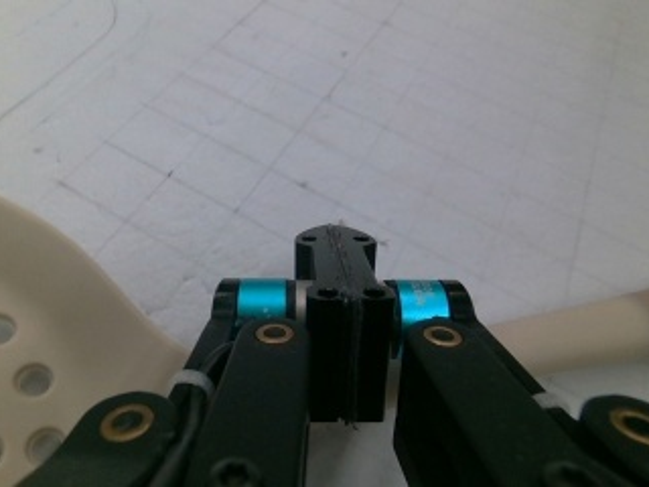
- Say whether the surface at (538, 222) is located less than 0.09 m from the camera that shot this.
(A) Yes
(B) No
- (B) No
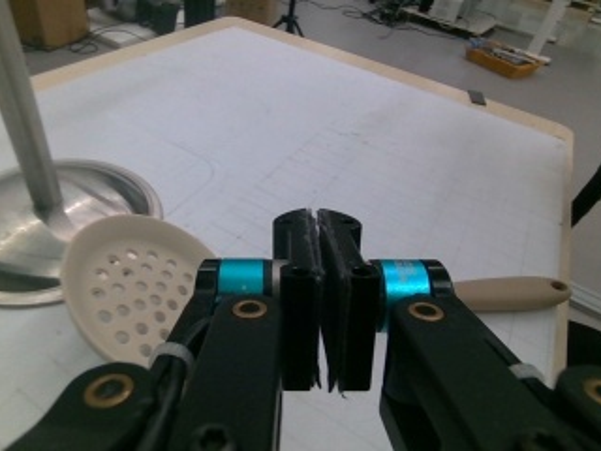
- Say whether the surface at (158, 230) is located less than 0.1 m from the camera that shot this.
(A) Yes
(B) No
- (B) No
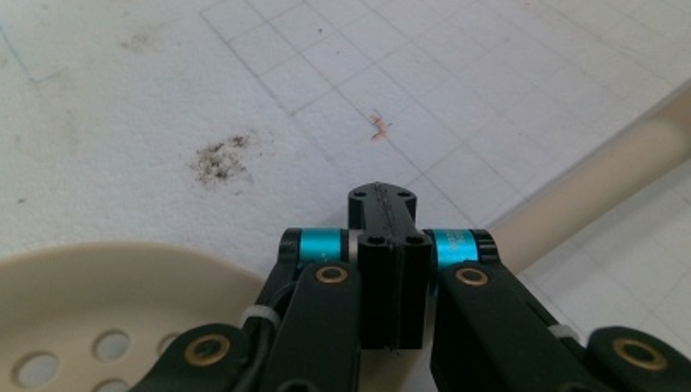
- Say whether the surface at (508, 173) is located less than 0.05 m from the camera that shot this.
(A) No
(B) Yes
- (A) No
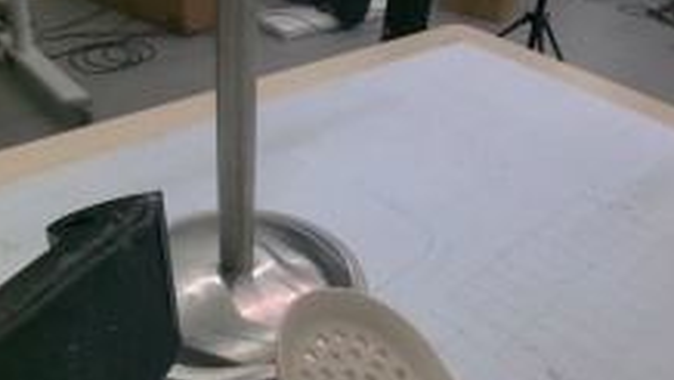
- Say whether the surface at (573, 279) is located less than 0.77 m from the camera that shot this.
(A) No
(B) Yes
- (B) Yes
